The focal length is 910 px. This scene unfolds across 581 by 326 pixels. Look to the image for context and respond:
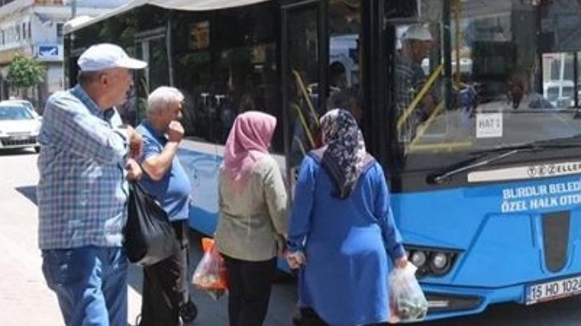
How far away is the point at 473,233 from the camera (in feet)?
18.7

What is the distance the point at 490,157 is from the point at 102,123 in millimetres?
2860

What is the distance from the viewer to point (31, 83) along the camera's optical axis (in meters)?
63.1

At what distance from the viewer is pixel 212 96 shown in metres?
8.45

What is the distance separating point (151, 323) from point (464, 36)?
288 centimetres

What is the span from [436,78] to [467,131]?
0.40 meters

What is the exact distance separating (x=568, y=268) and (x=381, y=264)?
1761 mm

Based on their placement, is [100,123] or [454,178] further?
[454,178]

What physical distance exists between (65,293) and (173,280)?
2381 mm

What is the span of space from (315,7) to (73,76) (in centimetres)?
878

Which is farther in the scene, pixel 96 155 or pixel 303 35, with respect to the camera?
pixel 303 35

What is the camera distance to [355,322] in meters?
4.91

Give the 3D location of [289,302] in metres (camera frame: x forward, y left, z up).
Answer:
(7.71, 0.01, -1.17)

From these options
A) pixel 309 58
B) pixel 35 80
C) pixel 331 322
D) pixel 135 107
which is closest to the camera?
pixel 331 322

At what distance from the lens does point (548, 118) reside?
599 cm

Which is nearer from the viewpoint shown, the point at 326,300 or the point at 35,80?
the point at 326,300

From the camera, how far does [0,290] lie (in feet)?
24.3

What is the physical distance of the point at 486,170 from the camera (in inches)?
225

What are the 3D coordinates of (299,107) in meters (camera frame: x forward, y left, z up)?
(6.65, -0.06, 0.40)

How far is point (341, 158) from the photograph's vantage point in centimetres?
489

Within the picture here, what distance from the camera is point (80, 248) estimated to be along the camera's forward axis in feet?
12.3

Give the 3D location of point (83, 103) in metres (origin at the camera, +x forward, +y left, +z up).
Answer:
(3.80, 0.85, 0.25)

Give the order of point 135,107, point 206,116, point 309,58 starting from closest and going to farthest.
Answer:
point 309,58 → point 206,116 → point 135,107
